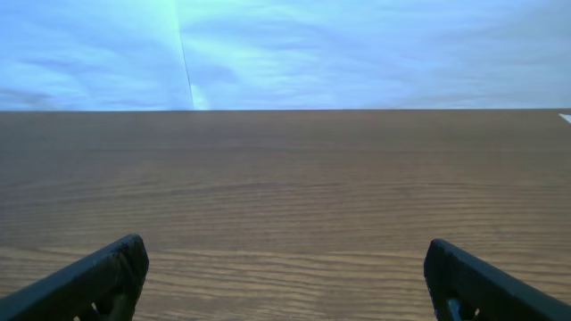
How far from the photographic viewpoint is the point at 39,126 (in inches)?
23.30

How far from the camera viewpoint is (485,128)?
548 millimetres

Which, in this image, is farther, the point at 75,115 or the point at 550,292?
the point at 75,115

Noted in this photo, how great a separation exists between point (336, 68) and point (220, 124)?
258 millimetres

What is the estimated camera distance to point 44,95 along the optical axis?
643 mm

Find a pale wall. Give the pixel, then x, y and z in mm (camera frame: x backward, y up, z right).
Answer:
(285, 53), at (-573, 216, 4)

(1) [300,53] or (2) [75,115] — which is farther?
(2) [75,115]

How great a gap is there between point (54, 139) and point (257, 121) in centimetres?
38.0

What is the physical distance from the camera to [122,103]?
25.48 inches

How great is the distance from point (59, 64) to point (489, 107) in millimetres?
910

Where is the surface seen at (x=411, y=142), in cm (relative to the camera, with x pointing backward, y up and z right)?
(-50.9, 3.8, 22.3)

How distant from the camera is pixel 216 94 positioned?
0.626 m

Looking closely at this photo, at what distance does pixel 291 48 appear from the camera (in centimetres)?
56.6

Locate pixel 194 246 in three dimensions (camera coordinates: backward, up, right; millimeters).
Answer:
(-324, -92, -100)

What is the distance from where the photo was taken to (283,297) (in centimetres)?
27.1

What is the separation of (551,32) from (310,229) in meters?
0.592

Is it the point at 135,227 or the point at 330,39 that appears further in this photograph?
the point at 330,39

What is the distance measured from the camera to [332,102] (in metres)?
0.626
